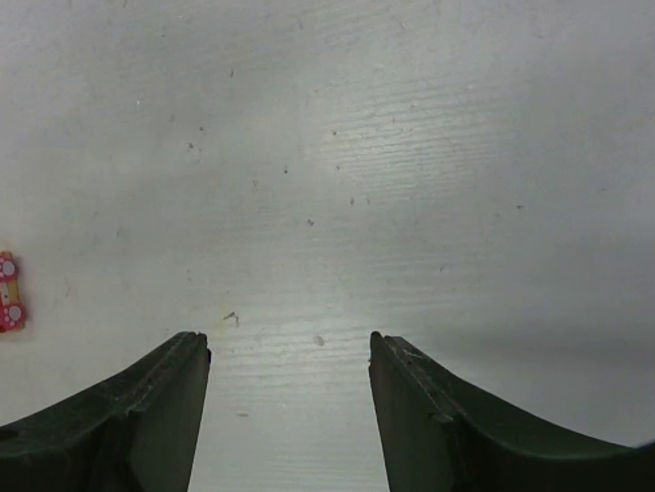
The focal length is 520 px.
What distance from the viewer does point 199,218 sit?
0.820 feet

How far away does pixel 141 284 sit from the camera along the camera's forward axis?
0.863 ft

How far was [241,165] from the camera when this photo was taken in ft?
0.791

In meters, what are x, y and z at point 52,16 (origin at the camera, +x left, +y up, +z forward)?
(0.147, 0.123, 0.266)

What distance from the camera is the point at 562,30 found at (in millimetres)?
199

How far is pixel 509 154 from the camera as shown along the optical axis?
0.681ft

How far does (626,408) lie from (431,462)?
0.153 m

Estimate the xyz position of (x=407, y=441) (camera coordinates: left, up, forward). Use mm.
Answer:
(-16, -39, 104)

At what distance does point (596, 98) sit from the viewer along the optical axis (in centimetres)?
19.7

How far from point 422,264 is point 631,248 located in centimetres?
7.6

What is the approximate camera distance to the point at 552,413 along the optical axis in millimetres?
211

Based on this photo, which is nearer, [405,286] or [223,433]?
[405,286]

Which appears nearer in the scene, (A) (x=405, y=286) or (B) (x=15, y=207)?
(A) (x=405, y=286)

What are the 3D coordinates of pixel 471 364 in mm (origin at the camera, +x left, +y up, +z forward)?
(-59, -49, 219)

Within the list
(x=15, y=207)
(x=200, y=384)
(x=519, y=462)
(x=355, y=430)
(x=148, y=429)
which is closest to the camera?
(x=519, y=462)

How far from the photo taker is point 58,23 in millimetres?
265

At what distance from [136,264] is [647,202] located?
227 mm

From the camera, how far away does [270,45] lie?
0.232 m

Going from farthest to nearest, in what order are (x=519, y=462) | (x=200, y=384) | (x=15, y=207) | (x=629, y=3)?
(x=15, y=207) → (x=629, y=3) → (x=200, y=384) → (x=519, y=462)

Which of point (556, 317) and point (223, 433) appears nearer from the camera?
point (556, 317)

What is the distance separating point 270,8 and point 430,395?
196mm

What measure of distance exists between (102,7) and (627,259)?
0.265 m

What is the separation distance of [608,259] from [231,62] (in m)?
0.178
